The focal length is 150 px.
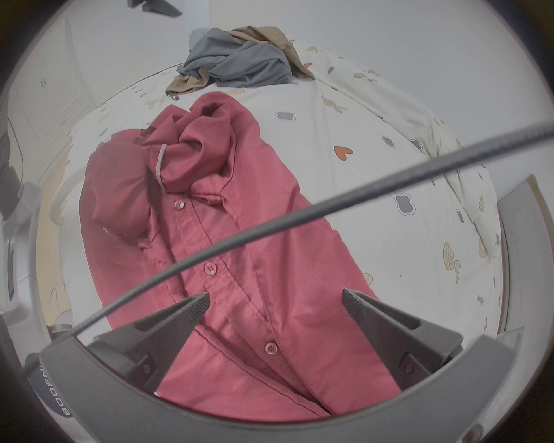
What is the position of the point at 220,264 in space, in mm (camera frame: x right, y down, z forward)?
(-55, 41, 136)

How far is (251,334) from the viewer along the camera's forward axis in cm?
11.3

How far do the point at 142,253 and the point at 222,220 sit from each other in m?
0.10

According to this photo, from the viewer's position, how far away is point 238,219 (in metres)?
0.15

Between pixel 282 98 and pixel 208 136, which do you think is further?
pixel 282 98

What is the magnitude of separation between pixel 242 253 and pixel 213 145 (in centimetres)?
12.5

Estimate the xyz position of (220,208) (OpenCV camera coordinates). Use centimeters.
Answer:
(-6.2, -1.5, 15.9)

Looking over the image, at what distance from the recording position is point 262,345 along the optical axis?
4.30 inches

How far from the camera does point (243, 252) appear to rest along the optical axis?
143 millimetres

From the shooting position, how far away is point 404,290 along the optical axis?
0.488ft

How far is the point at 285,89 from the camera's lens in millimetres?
327

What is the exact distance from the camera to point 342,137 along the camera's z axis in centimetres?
25.9

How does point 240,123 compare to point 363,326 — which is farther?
point 240,123

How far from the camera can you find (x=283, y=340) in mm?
109

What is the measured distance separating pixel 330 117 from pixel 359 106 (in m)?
0.20

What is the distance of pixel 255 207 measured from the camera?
14.2 cm

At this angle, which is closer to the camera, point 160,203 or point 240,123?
point 160,203

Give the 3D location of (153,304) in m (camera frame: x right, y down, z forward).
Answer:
(-0.114, 0.076, 0.103)

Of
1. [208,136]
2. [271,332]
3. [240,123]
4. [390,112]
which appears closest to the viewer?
[271,332]

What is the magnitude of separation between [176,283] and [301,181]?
0.19 metres

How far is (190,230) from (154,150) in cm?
9.4

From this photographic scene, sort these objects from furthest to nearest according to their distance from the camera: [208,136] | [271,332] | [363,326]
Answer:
1. [208,136]
2. [271,332]
3. [363,326]

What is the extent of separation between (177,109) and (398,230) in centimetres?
41.6
